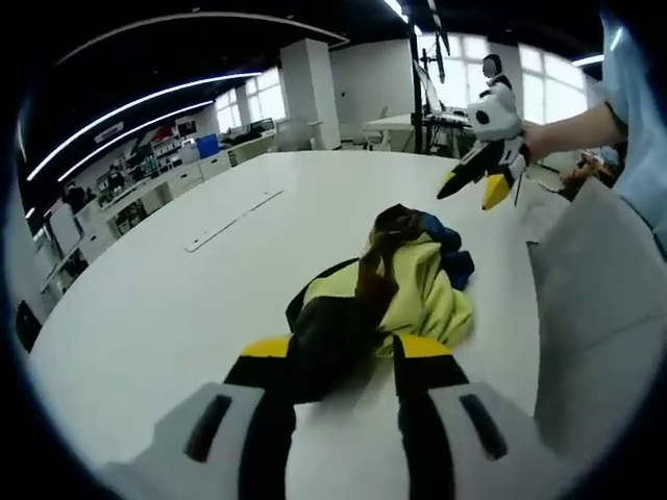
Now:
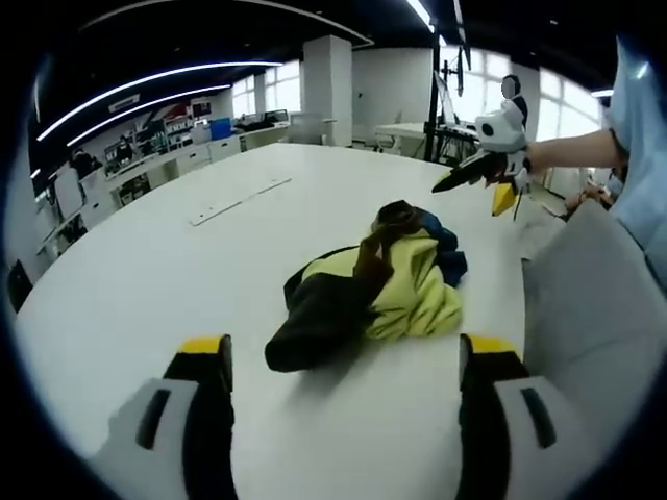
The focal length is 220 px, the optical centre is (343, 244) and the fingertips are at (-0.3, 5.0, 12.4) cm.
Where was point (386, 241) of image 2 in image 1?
[387, 252]
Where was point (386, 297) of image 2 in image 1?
[393, 315]
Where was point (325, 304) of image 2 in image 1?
[329, 331]
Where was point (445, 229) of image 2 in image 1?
[447, 228]
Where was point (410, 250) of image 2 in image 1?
[413, 259]
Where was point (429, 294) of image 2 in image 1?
[438, 303]
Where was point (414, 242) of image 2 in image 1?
[417, 248]
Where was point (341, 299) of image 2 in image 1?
[345, 324]
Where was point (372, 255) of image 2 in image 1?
[373, 273]
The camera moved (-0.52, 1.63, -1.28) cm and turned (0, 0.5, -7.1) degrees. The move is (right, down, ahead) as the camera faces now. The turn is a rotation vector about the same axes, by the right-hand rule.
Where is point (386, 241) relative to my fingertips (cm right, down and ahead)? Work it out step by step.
Match in image 1: (387, 252)
Lens distortion: small
With the camera's turn undone = (387, 252) rotated by (0, -0.5, 7.1) degrees = (384, 257)
Parallax in y = 257 - 241 = 16 px
Pixels from centre = 257 - 244 = 13 px
Depth = (focal length * move down - pixels from centre * move ahead) / parallax = (220 * 1.63 - 13 * (-1.28)) / 16 = (358.6 - (-16.64)) / 16 = 375.24 / 16 = 23.5 cm
Right of the camera = (x - centre x) * depth / focal length = (386 - 343) * 23.5 / 220 = 4.6 cm
Down from the camera = (y - centre y) * depth / focal length = (241 - 244) * 23.5 / 220 = -0.3 cm
From the fingertips = (right, down, depth) - fingertips = (4.6, -0.3, 23.5) - (-0.3, 5.0, 12.4) = (4.9, -5.3, 11.1) cm
Would closing now pinch that exact spot? no
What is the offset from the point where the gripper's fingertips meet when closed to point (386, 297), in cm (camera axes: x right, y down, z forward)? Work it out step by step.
Match in image 1: (393, 315)
Lens distortion: too large to triangulate
Depth ≈ 17.7 cm
Right of the camera ≈ 3.6 cm
Down from the camera ≈ 4.4 cm
From the fingertips = (right, down, depth) - fingertips = (3.6, 4.4, 17.7) - (-0.3, 5.0, 12.4) = (3.9, -0.6, 5.3) cm
Would closing now pinch that exact spot? no
